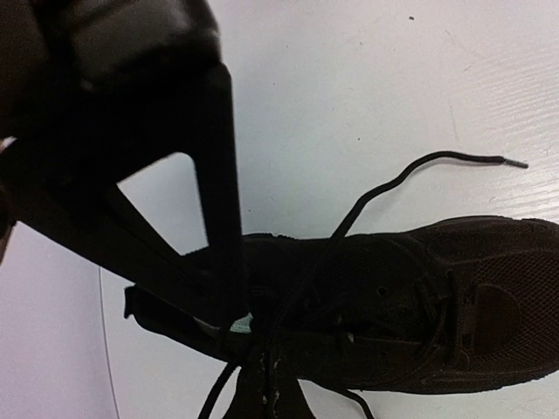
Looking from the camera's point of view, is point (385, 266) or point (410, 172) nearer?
point (385, 266)

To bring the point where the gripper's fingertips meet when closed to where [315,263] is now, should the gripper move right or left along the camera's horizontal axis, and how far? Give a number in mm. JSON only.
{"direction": "right", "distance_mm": 19}

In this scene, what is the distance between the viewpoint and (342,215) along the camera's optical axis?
0.212 meters

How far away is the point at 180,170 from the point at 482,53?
0.321 m

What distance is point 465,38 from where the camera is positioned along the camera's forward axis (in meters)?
0.163

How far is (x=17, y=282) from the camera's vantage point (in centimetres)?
36.2

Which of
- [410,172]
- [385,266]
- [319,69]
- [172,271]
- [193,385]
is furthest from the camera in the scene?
[193,385]

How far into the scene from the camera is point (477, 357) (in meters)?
0.092

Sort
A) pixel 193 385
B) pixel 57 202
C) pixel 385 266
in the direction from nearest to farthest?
pixel 57 202, pixel 385 266, pixel 193 385

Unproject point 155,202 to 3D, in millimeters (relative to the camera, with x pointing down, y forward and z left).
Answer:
(-2, 362, 150)

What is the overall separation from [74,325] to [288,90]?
20.74 inches

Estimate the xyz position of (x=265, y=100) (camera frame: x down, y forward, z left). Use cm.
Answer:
(-9.7, 27.0, 0.7)

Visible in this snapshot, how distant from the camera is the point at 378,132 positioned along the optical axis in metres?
0.202

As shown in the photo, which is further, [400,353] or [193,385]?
[193,385]

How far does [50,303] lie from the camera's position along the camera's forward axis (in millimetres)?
403

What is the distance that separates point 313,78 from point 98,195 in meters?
0.219

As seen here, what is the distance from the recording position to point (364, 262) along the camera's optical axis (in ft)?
0.401

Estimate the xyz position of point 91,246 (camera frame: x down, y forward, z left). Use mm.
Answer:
(11, 70, 49)

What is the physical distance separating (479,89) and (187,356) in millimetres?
370

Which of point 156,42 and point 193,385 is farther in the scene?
point 193,385

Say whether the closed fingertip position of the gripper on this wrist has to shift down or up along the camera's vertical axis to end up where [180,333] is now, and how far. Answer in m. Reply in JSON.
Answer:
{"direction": "down", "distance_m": 0.023}

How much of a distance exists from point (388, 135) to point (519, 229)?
117mm

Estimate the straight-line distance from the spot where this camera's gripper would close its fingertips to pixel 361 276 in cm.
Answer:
5.0

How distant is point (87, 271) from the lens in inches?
18.91

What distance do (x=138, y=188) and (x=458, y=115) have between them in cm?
39.0

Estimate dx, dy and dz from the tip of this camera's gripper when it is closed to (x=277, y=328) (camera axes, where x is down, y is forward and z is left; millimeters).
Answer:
(0, 22, -2)

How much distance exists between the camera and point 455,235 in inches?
4.47
